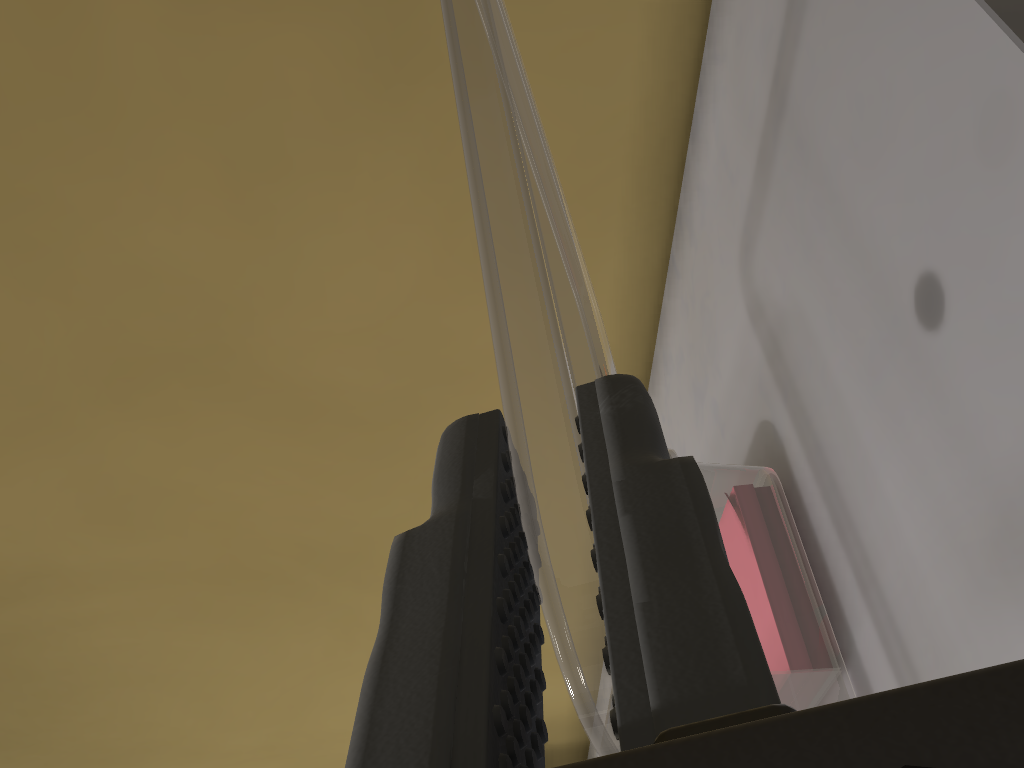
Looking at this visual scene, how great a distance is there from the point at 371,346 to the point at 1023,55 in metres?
0.51

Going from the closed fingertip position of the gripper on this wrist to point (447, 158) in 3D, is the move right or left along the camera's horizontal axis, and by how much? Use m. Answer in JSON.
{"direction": "left", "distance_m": 0.047}

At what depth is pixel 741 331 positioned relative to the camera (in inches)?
20.90

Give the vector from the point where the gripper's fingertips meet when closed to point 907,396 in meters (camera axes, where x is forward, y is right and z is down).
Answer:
(0.198, 0.139, -0.006)

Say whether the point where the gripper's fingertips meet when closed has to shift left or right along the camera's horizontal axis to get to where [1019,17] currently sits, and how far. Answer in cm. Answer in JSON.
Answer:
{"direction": "right", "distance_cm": 14.2}

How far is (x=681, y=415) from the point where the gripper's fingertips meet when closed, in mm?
538

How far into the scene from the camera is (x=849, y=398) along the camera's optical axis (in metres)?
0.40

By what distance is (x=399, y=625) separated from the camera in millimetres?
106

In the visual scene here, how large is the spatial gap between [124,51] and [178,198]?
0.325 feet

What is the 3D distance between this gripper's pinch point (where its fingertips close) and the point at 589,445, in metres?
0.02

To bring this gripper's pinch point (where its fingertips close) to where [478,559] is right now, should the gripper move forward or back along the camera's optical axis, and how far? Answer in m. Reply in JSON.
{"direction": "back", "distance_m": 0.039}

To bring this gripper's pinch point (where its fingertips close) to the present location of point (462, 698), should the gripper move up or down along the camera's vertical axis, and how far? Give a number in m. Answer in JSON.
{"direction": "down", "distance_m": 0.020}

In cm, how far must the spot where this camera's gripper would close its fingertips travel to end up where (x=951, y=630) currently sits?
24.7

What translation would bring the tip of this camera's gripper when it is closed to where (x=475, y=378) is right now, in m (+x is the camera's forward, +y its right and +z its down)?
(0.596, -0.036, -0.015)

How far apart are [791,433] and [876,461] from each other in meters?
0.09

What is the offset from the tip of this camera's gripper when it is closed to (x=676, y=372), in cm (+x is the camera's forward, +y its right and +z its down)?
(52.9, 11.1, -1.9)

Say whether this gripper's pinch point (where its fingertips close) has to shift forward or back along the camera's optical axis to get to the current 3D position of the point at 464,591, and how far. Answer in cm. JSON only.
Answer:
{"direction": "back", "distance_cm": 4.4}

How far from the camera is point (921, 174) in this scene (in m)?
0.33

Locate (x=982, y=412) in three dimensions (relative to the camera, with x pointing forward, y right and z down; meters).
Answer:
(0.303, 0.150, 0.009)

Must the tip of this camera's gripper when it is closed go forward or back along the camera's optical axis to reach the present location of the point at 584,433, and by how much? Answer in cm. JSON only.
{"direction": "back", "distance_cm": 2.0}
